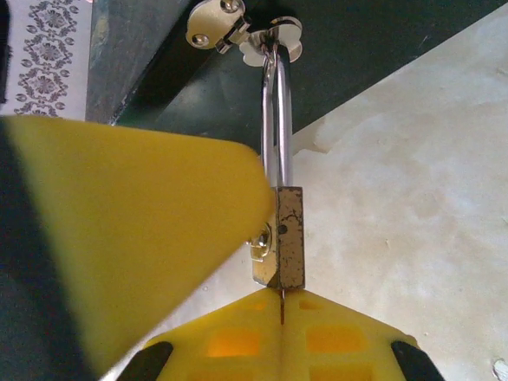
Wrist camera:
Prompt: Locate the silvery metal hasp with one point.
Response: (277, 38)

